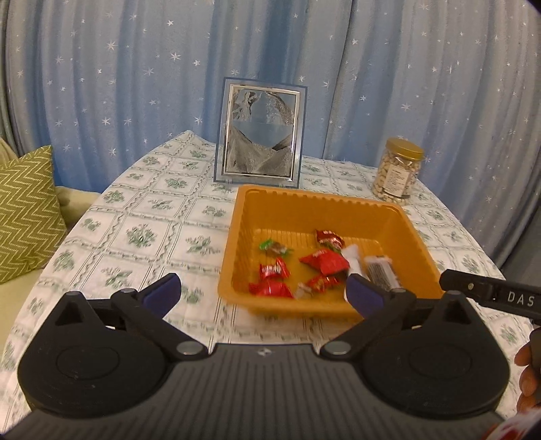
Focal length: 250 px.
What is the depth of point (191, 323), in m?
0.252
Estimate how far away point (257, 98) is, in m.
0.474
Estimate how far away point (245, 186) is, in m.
0.378
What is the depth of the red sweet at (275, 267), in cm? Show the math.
Actual size ~ 3.5 cm
Endpoints: (259, 269), (286, 267)
Size in pixels = sqrt((286 - 259)**2 + (269 - 267)**2) = 27 px
Depth = focal length * actual size / size in pixels = 250 * 3.5 / 27 = 32.4 cm
